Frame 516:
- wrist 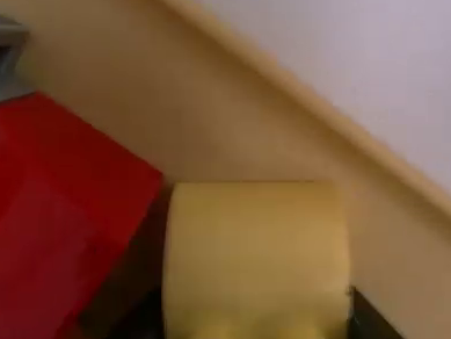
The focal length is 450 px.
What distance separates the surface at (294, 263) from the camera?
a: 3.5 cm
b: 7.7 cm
b: 7.7 cm
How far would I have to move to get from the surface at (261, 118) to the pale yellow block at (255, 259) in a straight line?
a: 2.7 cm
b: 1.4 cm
a: 2.7 cm
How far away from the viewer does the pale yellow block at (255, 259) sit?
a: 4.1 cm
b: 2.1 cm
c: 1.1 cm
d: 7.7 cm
d: 7.7 cm
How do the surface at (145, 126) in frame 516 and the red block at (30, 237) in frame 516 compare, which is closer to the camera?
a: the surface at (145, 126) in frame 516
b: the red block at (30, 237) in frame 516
b: the red block at (30, 237) in frame 516
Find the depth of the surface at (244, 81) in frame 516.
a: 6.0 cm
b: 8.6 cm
b: 8.6 cm
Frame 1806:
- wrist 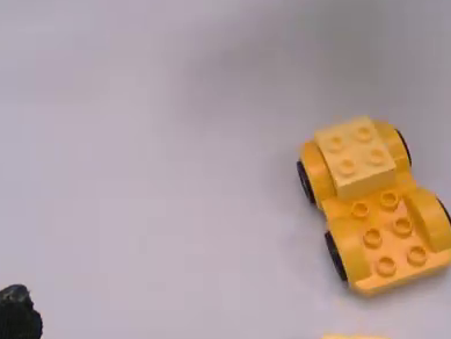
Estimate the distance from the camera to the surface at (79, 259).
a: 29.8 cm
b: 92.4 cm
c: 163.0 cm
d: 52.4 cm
a: 29.8 cm
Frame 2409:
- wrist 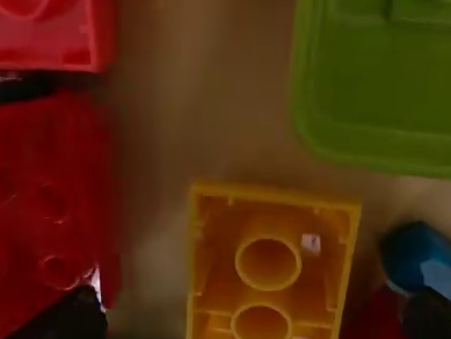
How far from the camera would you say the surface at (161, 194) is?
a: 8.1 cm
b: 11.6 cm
b: 11.6 cm
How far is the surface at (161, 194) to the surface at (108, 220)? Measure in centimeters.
1.5 cm
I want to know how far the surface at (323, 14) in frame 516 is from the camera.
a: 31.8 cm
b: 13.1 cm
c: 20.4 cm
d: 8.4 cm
d: 8.4 cm
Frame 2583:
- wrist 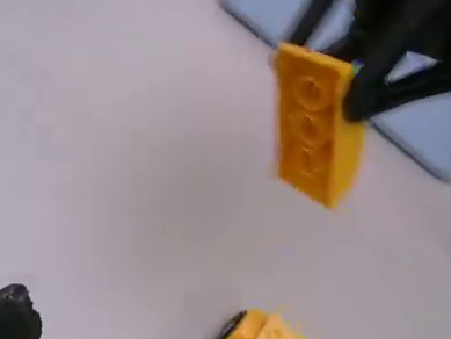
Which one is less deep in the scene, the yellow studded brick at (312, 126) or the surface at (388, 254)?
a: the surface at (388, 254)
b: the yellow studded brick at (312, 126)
b: the yellow studded brick at (312, 126)
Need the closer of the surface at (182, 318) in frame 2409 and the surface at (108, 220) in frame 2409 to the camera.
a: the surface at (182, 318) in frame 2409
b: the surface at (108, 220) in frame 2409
b: the surface at (108, 220) in frame 2409
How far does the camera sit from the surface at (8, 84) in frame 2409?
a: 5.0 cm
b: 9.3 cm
b: 9.3 cm
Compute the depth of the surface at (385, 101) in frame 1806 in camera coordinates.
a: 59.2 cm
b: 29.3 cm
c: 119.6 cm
b: 29.3 cm
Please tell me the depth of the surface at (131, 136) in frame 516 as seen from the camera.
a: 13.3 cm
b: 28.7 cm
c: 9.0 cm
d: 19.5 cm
c: 9.0 cm
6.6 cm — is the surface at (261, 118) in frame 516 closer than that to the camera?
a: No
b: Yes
a: No
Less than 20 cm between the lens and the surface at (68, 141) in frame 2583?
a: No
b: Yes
a: No
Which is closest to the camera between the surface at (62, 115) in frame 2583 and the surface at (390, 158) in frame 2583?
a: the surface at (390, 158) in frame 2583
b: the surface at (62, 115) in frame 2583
b: the surface at (62, 115) in frame 2583
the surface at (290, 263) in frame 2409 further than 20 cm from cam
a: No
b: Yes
a: No
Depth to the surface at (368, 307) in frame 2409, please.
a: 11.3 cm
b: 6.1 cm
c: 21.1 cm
a: 11.3 cm
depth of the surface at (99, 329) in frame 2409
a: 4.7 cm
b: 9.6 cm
b: 9.6 cm
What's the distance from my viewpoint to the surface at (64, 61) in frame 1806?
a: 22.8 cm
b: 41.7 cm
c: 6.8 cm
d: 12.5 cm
b: 41.7 cm
